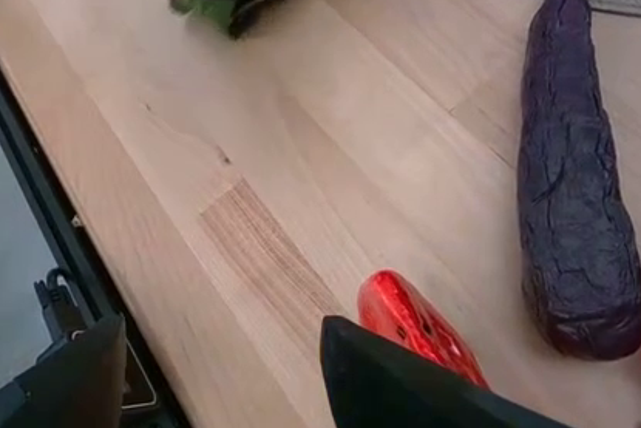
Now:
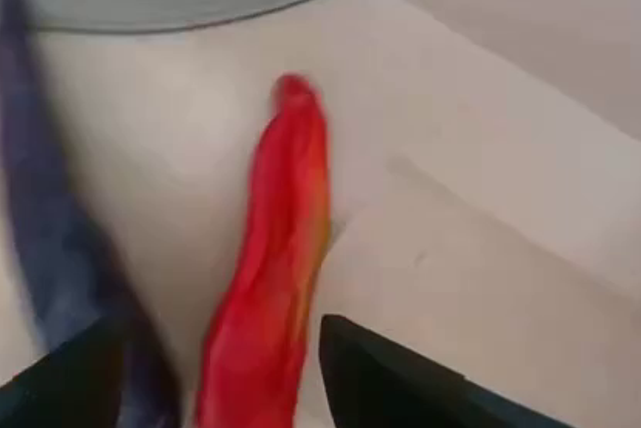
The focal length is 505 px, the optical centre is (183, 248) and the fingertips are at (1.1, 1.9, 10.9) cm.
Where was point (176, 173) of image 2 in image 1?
out of view
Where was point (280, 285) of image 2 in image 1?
out of view
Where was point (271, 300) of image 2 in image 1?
out of view
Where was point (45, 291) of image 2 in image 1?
[553, 175]
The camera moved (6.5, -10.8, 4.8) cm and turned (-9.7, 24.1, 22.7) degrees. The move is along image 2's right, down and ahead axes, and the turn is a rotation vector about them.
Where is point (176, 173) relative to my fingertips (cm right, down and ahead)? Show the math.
Same point in image 1: out of view, so can't triangulate
Depth by eye ≈ 18.3 cm
Right of the camera = (x − centre x) × depth / focal length = (176 − 183) × 18.3 / 505 = -0.3 cm
Down from the camera = (y − centre y) × depth / focal length = (173 − 248) × 18.3 / 505 = -2.7 cm
From the fingertips = (right, down, depth) − fingertips = (-0.3, -2.7, 18.3) − (1.1, 1.9, 10.9) = (-1.4, -4.6, 7.4) cm
If I closed now, would that point be between the fingertips? no
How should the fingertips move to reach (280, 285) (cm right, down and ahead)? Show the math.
Same point in image 1: out of view, so can't triangulate
Depth by eye ≈ 14.9 cm
Right of the camera = (x − centre x) × depth / focal length = (280 − 183) × 14.9 / 505 = 2.9 cm
Down from the camera = (y − centre y) × depth / focal length = (285 − 248) × 14.9 / 505 = 1.1 cm
From the fingertips = (right, down, depth) − fingertips = (2.9, 1.1, 14.9) − (1.1, 1.9, 10.9) = (1.8, -0.8, 4.0) cm
If I closed now, would that point be between the fingertips? no
